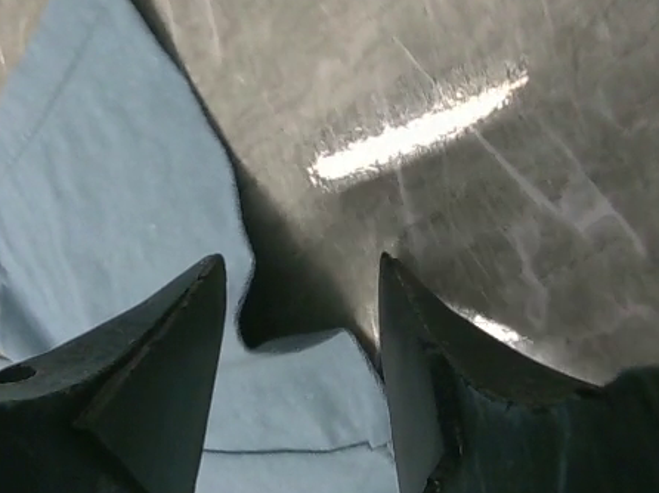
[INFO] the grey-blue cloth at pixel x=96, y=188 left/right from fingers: left: 8 centimetres
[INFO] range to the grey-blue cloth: 22 centimetres
